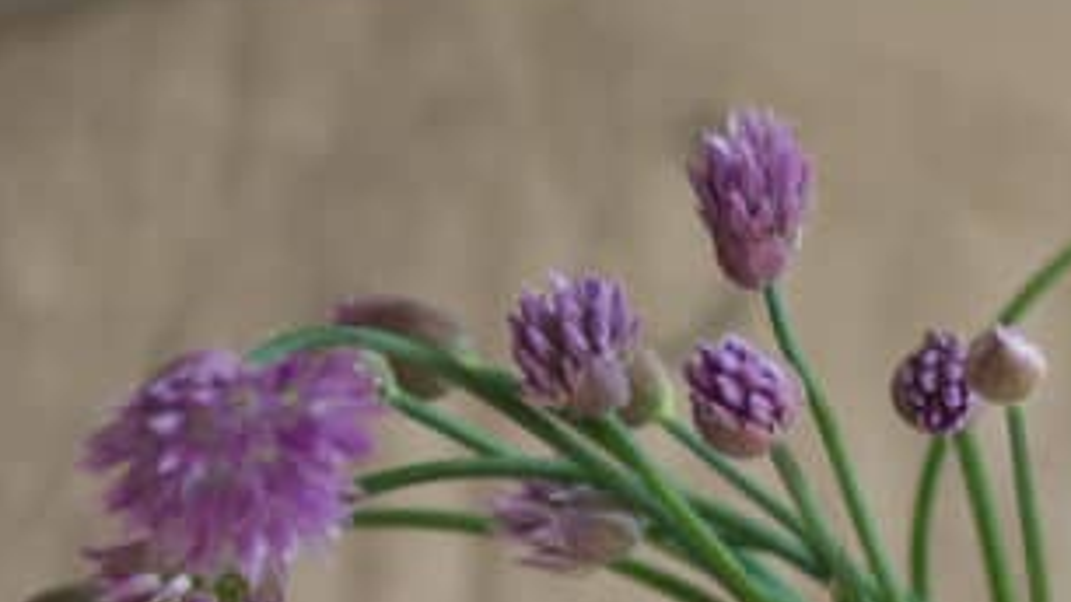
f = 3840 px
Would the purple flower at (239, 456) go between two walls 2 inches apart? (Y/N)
Y
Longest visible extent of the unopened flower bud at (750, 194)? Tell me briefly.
Somewhere around 1 inch.
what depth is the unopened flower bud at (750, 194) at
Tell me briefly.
Its depth is about 22 inches.
